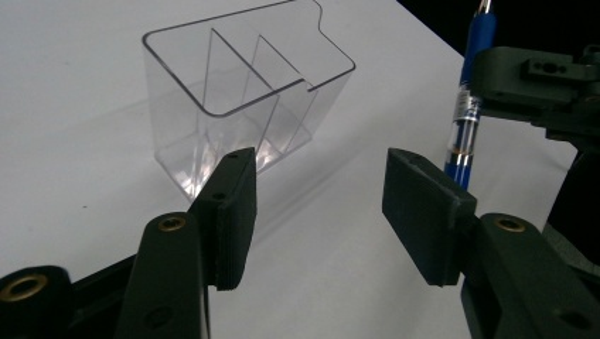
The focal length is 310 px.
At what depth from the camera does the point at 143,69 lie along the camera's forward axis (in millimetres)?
264

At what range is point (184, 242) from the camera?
0.065m

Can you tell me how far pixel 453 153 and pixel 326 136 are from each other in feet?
0.518

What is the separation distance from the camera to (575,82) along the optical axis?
0.440ft

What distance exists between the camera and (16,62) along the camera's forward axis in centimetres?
22.9

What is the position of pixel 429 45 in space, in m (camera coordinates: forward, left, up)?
(0.467, -0.197, 0.190)

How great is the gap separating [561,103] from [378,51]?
29.7cm

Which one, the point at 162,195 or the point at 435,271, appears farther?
the point at 162,195

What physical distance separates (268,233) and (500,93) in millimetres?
166

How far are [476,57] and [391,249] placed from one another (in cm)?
16.1

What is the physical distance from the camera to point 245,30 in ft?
0.644

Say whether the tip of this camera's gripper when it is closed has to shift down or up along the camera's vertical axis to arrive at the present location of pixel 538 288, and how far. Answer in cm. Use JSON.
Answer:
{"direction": "down", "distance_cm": 1.9}

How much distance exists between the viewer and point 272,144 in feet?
0.712

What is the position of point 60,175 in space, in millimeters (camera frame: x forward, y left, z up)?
(199, 157, -4)

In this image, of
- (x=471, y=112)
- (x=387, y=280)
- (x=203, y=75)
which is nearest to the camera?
(x=471, y=112)

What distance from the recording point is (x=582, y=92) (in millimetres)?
135

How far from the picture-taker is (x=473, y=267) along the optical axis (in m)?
0.071

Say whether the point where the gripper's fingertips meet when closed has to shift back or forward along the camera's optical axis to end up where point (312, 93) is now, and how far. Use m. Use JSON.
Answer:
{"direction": "forward", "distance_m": 0.082}

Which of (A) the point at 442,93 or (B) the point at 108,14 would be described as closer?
(B) the point at 108,14

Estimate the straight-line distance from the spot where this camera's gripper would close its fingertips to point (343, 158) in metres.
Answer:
0.179

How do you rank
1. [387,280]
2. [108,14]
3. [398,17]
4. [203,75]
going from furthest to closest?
[398,17]
[108,14]
[387,280]
[203,75]

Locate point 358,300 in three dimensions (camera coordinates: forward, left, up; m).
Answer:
(0.223, -0.042, -0.095)

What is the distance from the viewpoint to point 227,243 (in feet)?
0.246

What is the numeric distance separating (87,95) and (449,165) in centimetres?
25.8

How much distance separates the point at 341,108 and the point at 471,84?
7.23 inches

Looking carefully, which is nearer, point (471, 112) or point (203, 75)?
point (471, 112)

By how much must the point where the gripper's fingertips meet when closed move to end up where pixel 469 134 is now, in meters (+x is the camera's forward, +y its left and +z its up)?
(0.034, -0.071, 0.019)
